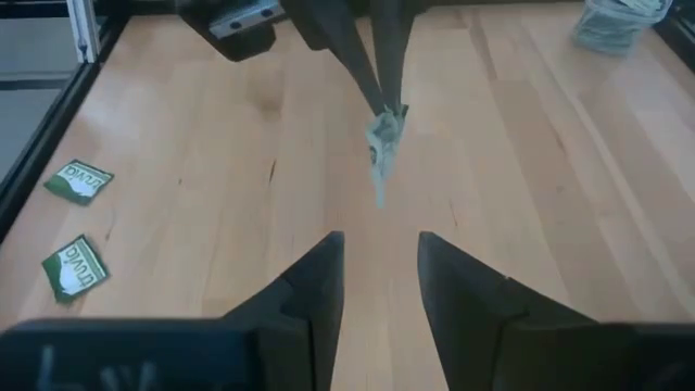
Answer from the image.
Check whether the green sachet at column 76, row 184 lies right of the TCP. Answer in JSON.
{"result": false}

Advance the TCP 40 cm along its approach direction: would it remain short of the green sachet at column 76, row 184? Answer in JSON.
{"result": false}

